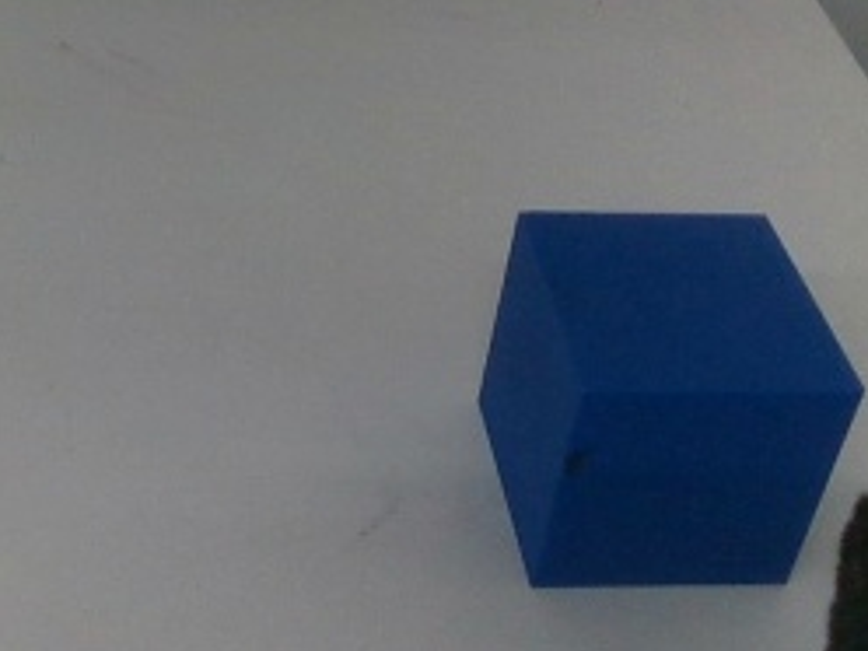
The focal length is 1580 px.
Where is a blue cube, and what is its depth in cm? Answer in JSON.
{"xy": [673, 390], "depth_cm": 27.2}
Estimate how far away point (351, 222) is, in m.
0.391
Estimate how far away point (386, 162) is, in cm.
41.4
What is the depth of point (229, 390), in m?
0.339
